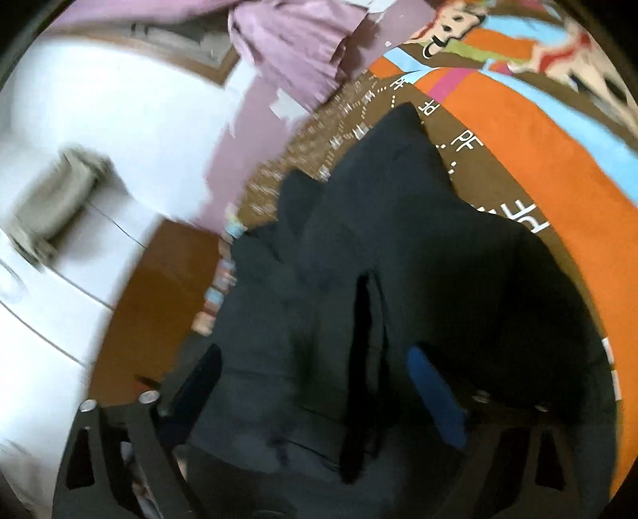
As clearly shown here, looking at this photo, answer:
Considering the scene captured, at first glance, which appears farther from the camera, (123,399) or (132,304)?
(132,304)

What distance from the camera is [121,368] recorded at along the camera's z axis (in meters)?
0.757

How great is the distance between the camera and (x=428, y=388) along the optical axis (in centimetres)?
7.9

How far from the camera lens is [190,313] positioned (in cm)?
107.3

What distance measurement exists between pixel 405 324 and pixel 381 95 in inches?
14.40

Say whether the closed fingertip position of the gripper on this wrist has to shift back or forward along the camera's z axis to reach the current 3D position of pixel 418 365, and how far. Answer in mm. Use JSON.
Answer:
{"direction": "back", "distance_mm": 37}

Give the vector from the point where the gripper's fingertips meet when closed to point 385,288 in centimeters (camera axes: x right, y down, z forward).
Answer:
(4.1, -3.0, 1.2)

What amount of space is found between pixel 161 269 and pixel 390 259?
1.260 m

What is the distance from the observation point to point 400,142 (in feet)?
0.580

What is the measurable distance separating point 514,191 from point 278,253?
0.323 meters

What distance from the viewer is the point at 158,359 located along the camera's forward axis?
2.883ft

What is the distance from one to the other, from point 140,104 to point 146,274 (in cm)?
87.7

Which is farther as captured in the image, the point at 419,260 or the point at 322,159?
the point at 322,159

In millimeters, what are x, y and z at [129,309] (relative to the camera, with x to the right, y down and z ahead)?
(-872, 155, 900)

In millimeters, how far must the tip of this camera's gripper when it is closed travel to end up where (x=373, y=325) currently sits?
37

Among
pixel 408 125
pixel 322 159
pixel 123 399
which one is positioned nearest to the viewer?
pixel 408 125

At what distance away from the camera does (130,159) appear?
96.1 centimetres

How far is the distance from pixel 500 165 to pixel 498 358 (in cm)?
14.5

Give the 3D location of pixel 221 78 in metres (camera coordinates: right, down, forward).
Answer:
(-0.391, -0.831, 0.719)

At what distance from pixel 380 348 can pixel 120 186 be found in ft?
5.504

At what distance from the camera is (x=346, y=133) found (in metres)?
0.375

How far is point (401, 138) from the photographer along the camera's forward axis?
179 millimetres

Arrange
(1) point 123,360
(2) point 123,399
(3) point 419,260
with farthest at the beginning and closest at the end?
(1) point 123,360 → (2) point 123,399 → (3) point 419,260

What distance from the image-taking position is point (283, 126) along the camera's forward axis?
93.1cm

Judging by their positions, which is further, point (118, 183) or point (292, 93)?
point (118, 183)

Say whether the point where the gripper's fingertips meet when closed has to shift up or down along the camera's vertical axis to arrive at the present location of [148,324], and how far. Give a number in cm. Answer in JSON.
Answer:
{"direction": "down", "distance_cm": 18.4}

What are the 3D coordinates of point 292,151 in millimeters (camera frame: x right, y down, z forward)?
(-85, -459, 818)
